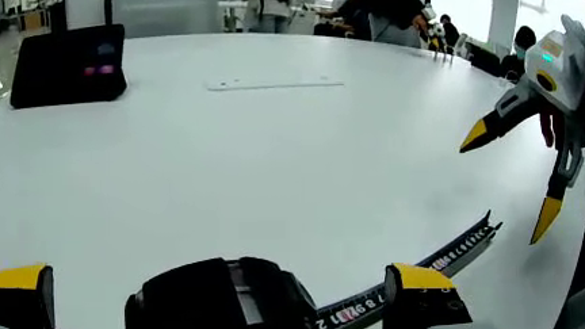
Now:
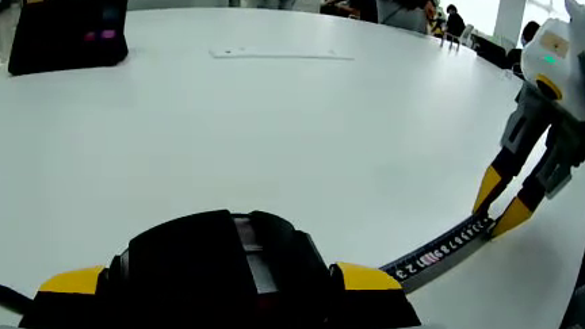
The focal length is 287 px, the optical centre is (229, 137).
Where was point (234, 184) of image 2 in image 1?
[232, 222]
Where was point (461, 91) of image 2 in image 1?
[455, 108]
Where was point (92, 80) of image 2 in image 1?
[93, 115]
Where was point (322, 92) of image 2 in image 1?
[317, 122]
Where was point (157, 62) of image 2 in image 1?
[155, 96]
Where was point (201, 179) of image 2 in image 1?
[200, 218]
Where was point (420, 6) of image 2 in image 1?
[413, 24]
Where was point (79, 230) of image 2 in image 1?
[88, 269]
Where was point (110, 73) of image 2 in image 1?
[109, 108]
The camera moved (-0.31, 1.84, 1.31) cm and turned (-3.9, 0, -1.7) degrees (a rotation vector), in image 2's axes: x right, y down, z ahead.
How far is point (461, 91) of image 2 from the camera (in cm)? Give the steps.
In image 1: (455, 108)
Lens distortion: too large to triangulate
Depth ≈ 50.7 cm
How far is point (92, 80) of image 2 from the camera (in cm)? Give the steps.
In image 1: (93, 115)
Lens distortion: too large to triangulate
Depth ≈ 39.2 cm
